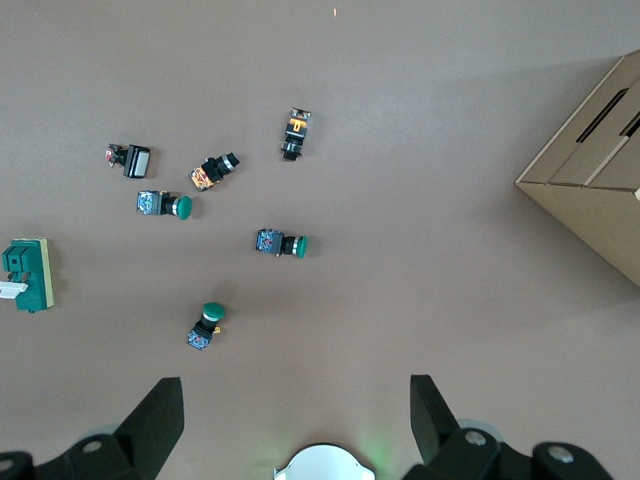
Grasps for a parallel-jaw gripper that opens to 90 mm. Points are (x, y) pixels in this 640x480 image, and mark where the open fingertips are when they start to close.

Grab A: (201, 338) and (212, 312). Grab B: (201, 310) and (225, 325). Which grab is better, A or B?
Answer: B

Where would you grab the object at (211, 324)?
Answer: [[191, 323], [222, 327]]

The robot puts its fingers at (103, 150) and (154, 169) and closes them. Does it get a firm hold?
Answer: Yes

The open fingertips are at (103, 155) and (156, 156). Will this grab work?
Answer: Yes

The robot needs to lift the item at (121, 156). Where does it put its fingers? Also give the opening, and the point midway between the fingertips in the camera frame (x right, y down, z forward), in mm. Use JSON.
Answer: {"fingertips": [[129, 186], [139, 134]], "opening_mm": 85, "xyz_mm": [-304, -131, 621]}

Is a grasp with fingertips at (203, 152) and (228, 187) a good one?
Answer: Yes

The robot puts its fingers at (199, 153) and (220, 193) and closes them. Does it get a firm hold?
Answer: Yes

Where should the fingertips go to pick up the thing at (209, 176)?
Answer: [[206, 154], [227, 183]]

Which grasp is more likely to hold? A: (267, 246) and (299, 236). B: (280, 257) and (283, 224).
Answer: B

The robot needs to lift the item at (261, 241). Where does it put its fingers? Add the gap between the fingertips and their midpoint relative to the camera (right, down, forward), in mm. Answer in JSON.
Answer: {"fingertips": [[281, 257], [285, 225]], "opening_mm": 56, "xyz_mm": [-65, 0, 643]}

